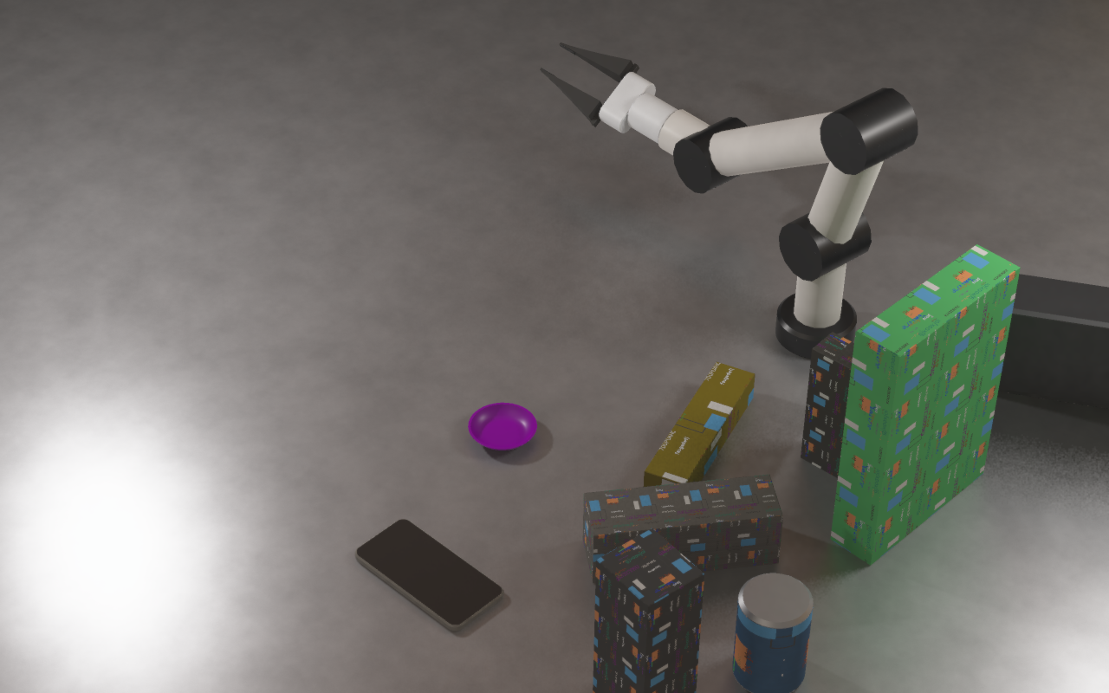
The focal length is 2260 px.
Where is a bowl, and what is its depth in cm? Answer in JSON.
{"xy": [502, 426], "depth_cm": 257.2}
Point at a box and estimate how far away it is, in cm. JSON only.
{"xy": [690, 521], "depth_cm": 236.3}
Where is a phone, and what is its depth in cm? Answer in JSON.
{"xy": [429, 574], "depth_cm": 238.9}
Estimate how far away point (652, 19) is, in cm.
323.5
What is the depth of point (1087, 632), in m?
2.34
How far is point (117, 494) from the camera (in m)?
2.49
